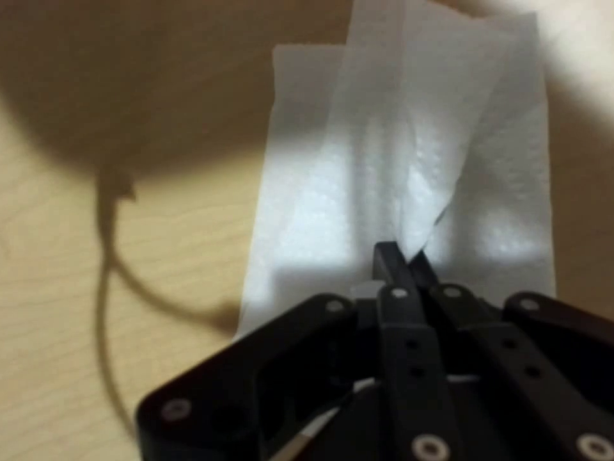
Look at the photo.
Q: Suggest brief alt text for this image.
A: Black gripper pinching white paper towel
Q: How much is the distance from the cloth seen at (314, 205) to the light wooden table seen at (181, 218) in centimetres? Round it. Format: JSON
A: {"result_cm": 6}
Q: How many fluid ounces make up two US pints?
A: Two US pints make 32 US fluid ounces.
Q: How far away from the viewer does the cloth seen at (314, 205) sit in centimetres? Round it. Format: JSON
A: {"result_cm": 18}
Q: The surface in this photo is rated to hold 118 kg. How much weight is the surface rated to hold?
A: The surface is rated to hold 118 kg.
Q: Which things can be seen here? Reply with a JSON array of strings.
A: ["black gripper", "white paper towel or tissue", "light wood-grain surface", "shadows"]
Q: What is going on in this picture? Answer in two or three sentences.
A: A black robotic gripper is pinching a piece of white, textured paper that looks like a paper towel or tissue. The paper is bunched up where the jaws hold it and rests over a light wood-grain surface. Dark shadows fall across the surface, including a thin, branching one on the left.
